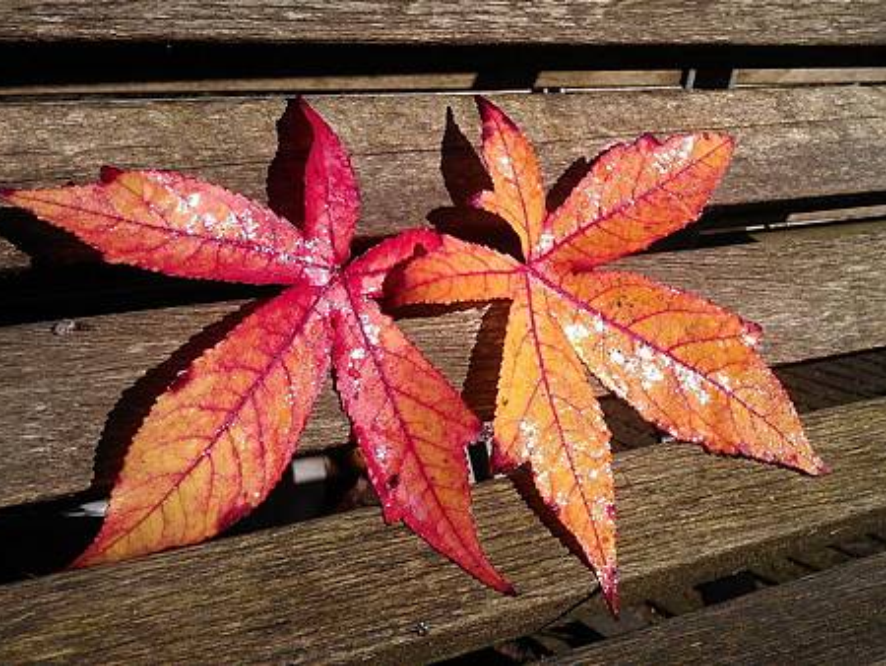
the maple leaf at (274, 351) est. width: 14 centimeters
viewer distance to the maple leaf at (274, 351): 29 centimeters
